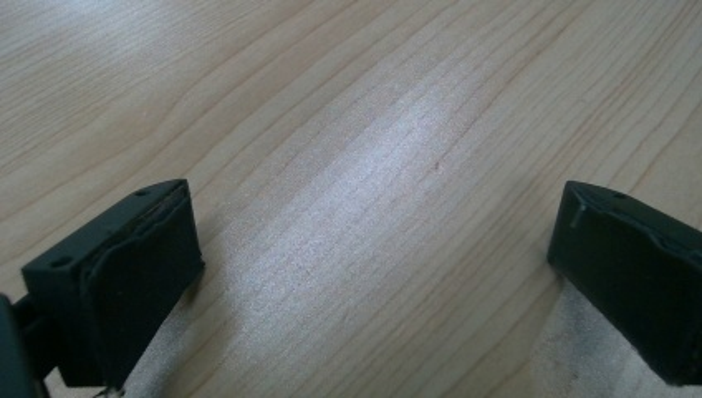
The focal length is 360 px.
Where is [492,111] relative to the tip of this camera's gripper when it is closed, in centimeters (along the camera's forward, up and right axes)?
(0.4, 3.0, 3.6)

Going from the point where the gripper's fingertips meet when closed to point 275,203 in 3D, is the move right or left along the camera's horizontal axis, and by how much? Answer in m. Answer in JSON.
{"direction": "left", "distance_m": 0.031}

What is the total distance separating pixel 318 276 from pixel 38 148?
93mm

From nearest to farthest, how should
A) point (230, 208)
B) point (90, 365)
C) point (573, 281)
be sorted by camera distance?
point (90, 365)
point (573, 281)
point (230, 208)

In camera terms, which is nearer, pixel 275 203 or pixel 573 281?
pixel 573 281

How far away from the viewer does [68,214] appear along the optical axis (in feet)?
0.326

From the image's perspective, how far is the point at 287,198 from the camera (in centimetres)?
10.2

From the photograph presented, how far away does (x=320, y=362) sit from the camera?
86mm

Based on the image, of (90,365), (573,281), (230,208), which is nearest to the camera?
(90,365)

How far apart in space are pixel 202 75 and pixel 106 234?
3.01 inches

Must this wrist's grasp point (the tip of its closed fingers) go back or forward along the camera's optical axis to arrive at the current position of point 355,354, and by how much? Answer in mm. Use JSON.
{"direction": "back", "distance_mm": 25}

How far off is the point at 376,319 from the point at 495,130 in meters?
0.068

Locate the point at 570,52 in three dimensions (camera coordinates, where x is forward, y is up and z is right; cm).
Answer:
(12.6, 5.2, 7.7)

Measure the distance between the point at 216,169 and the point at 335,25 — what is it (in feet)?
0.222

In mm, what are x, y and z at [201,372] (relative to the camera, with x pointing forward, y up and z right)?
(85, -41, -36)

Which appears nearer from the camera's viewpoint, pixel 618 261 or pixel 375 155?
pixel 618 261

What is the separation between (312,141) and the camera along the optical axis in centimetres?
11.0

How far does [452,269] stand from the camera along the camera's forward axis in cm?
9.5

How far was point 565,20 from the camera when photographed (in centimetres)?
13.1

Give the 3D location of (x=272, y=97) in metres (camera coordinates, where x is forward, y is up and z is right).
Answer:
(0.116, 0.033, -0.025)

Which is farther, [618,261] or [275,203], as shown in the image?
[275,203]

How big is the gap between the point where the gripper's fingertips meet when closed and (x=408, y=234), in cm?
1.6

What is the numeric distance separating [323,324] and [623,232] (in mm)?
67

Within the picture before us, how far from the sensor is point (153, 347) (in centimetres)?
8.7

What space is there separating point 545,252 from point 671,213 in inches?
1.60

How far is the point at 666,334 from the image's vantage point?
6.1 centimetres

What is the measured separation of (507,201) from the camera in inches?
4.06
